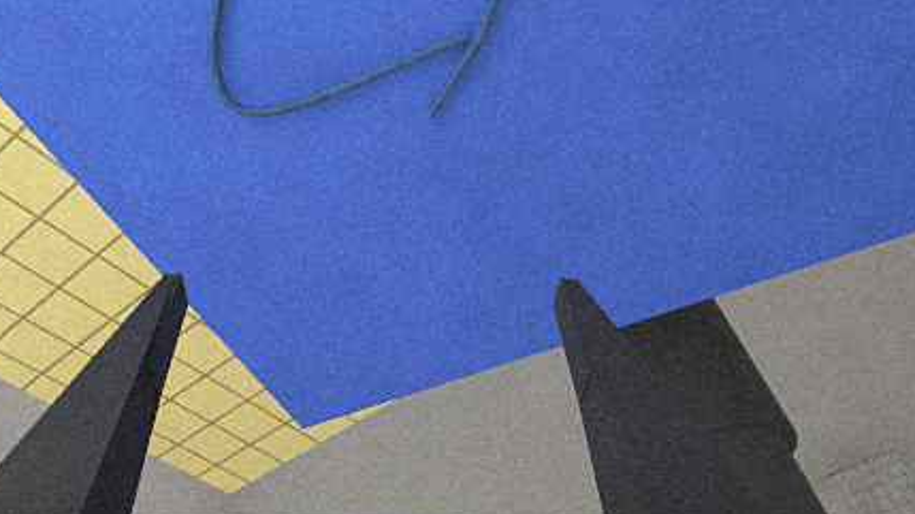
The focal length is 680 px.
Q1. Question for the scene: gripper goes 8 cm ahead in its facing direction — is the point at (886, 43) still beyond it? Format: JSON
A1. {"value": true}

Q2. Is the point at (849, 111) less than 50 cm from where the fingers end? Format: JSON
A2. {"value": true}

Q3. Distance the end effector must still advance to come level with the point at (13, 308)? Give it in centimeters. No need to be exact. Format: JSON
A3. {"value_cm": 15}

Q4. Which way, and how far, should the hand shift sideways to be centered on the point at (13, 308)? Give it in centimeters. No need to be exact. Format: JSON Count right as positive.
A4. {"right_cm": -20}

